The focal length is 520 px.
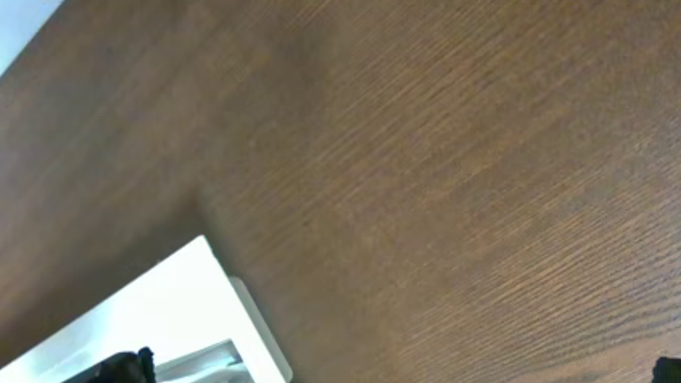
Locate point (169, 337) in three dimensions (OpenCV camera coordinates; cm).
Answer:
(-11.8, 10.2, 37.9)

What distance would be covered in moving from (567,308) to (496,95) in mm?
127

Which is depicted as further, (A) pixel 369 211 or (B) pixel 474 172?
(A) pixel 369 211

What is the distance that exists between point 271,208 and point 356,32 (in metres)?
0.127

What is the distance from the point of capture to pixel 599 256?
27.3 centimetres

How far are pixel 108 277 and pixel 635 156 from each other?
0.381 meters

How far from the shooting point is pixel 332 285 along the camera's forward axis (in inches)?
13.53

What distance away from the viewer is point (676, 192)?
0.255 metres

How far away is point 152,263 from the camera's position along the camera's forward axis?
1.327ft

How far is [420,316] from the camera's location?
32.0cm

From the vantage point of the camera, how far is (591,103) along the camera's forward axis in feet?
0.880

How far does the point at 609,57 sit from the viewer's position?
0.262 m

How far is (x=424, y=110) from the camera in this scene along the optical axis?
0.308 metres

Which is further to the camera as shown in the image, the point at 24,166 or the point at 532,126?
the point at 24,166

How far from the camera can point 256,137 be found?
35.7 cm

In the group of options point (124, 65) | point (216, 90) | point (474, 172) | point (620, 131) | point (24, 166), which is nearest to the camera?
point (620, 131)

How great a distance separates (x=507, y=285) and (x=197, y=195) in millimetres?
221

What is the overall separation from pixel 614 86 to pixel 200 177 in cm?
27.3

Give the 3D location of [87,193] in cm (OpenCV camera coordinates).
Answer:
(-19.3, 0.2, 42.5)

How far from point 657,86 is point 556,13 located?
6.6 cm

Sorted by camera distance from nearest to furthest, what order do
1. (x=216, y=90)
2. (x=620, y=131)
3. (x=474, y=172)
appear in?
(x=620, y=131)
(x=474, y=172)
(x=216, y=90)

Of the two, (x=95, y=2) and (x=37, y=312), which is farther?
(x=37, y=312)

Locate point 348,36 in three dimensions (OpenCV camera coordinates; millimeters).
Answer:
(6, -96, 323)
